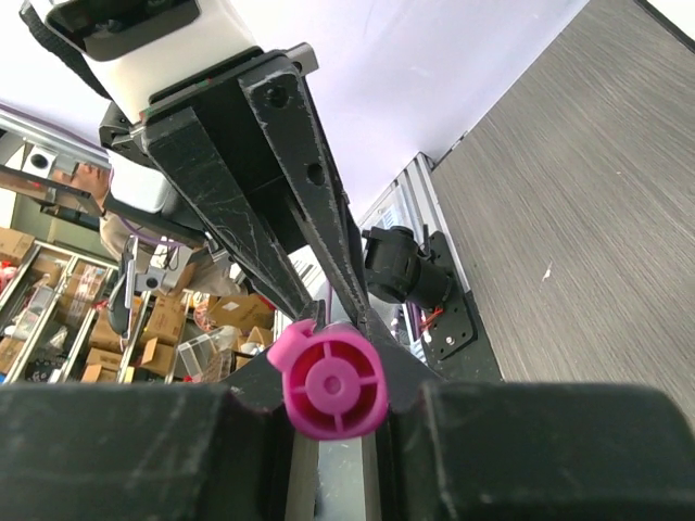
how far r the fingers from the pink marker
(A) 7.9 centimeters
(B) 14.0 centimeters
(C) 4.5 centimeters
A
